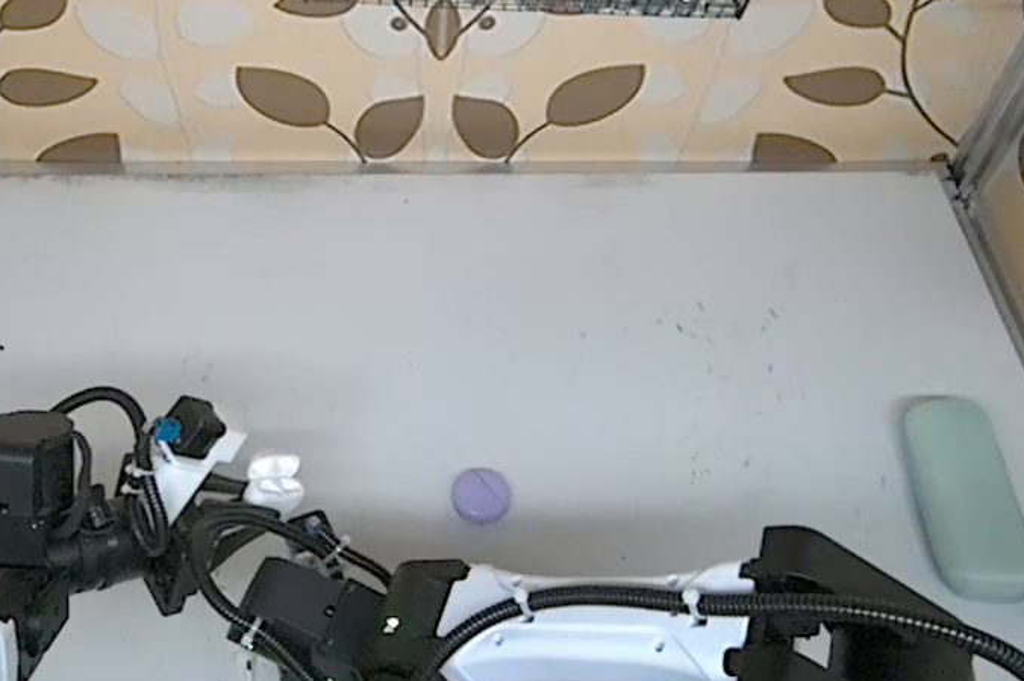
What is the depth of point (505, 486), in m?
0.97
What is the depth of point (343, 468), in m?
1.02
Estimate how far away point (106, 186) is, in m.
1.23
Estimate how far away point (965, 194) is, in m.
1.25
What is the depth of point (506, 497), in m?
0.97
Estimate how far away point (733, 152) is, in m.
1.24
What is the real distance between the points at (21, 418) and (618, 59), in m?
0.74
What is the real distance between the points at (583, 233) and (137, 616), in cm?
63.5
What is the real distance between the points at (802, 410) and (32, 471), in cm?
70.4
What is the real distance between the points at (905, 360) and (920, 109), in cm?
30.5
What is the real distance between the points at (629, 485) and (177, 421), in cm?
45.2
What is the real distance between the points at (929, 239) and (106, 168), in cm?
88.6
